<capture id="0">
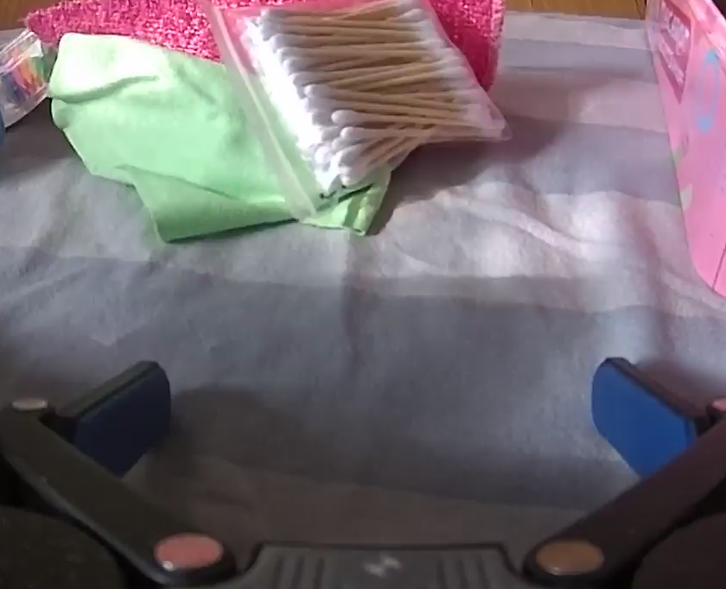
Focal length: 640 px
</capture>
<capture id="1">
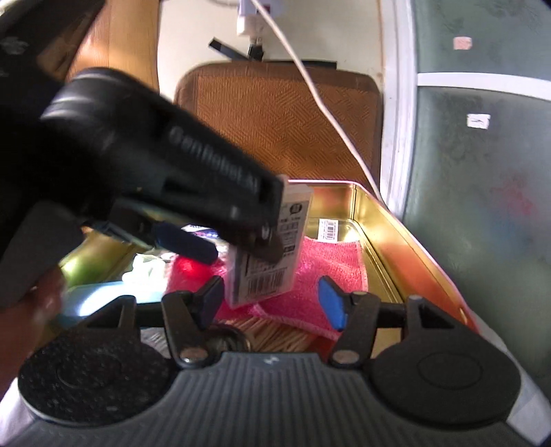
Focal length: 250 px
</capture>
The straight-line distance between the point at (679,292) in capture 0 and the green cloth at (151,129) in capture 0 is 18.9 cm.
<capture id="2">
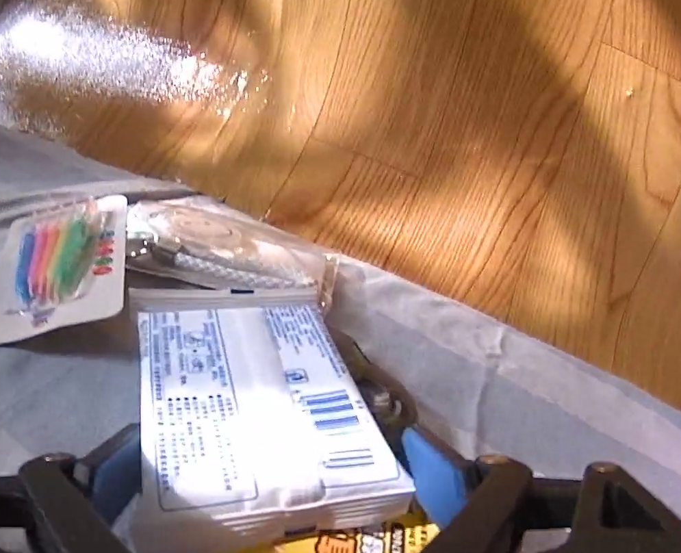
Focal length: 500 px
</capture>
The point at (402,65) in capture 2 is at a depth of 34.3 cm.
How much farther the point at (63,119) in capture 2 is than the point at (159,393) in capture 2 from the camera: 24.5 cm.
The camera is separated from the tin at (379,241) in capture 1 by 28.1 cm.
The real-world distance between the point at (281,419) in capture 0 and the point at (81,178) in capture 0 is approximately 14.6 cm.
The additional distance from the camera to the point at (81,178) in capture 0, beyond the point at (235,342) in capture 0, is 6.6 cm.
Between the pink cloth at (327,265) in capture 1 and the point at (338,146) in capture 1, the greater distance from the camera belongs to the point at (338,146) in capture 1.
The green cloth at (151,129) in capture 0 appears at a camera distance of 22.3 cm.
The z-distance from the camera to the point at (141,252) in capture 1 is 29.8 cm.
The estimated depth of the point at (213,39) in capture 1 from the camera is 34.4 cm.
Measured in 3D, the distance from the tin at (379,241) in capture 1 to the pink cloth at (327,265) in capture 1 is 8.3 cm.
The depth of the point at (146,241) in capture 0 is 20.6 cm.
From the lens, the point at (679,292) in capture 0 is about 17.7 cm away.
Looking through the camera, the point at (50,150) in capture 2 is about 35.9 cm away.
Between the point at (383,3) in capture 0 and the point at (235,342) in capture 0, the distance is 14.1 cm.
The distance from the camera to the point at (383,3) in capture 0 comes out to 22.7 cm.
